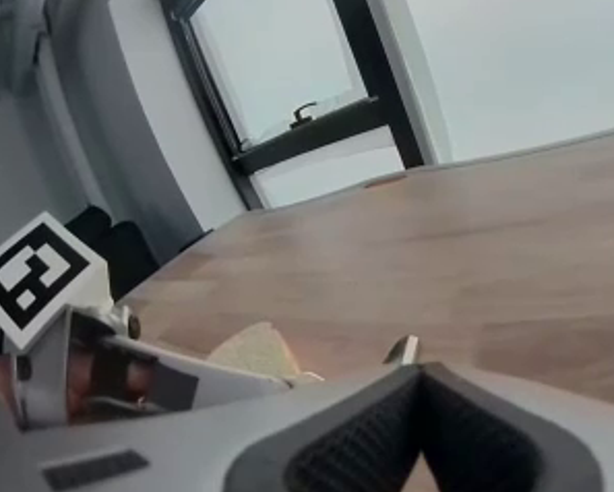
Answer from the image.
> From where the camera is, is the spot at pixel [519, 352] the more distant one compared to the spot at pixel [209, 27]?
No.
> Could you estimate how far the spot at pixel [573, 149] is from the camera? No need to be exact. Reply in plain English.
15 inches.
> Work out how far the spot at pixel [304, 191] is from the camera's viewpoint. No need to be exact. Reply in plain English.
55 inches, roughly.
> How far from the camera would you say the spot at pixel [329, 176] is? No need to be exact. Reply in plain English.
It's roughly 50 inches from the lens.
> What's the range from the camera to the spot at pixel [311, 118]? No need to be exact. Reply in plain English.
Maybe 47 inches.
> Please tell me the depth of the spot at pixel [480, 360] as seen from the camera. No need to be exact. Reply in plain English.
Estimated at 7 inches.
